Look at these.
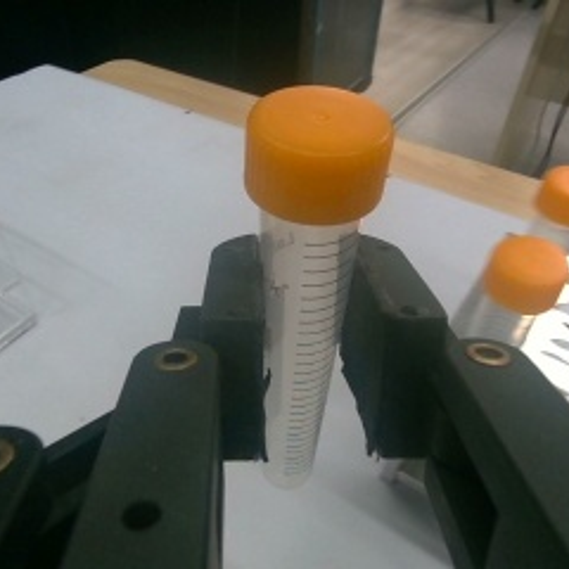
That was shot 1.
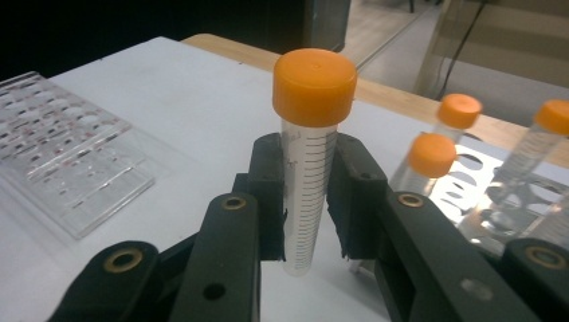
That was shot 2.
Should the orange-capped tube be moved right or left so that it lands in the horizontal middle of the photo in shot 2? left
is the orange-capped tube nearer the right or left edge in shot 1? right
